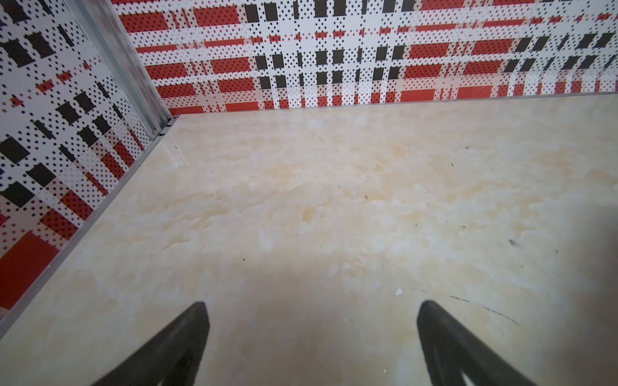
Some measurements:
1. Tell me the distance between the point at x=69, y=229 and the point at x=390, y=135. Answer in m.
0.458 meters
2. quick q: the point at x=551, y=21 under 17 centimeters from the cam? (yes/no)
no
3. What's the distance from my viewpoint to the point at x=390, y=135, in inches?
13.5 inches
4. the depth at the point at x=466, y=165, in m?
0.280 meters
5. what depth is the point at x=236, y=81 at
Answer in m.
0.412 meters
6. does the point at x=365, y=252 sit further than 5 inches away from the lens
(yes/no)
yes
